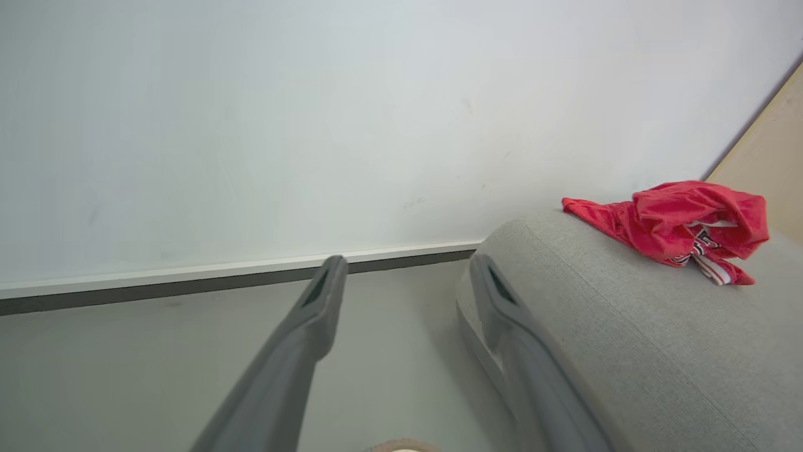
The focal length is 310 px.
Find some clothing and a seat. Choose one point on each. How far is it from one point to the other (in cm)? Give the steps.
Clothing: pixel (684, 223), depth ≈ 42.1 cm
Seat: pixel (615, 339), depth ≈ 38.7 cm
Gap in the image plane ≈ 19.8 cm
Depth gap = 42.1 − 38.7 = 3.4 cm
Straight-line distance = √(gap in the image plane² + depth gap²) = √(19.8² + 3.4²) = 20.1 cm
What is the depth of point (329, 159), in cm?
56.7
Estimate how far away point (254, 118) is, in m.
0.471
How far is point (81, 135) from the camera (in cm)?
39.2
